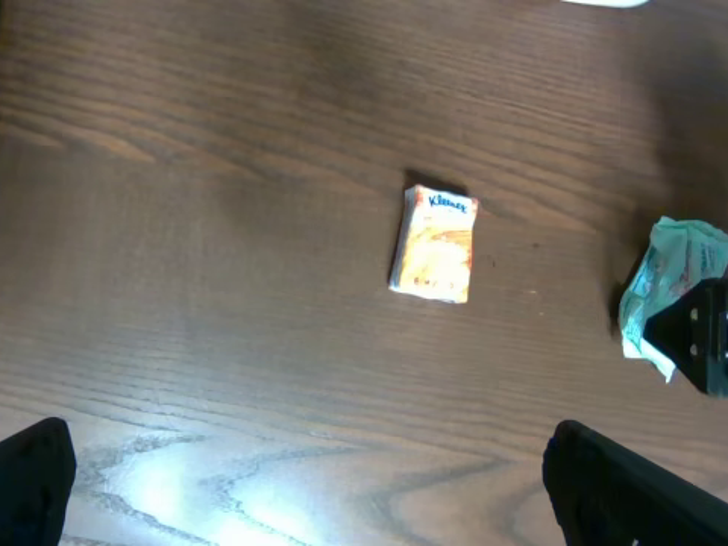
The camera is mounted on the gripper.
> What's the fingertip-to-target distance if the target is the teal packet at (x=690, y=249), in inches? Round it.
16
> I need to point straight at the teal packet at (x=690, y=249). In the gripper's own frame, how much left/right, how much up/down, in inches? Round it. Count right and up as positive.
[11, -3]
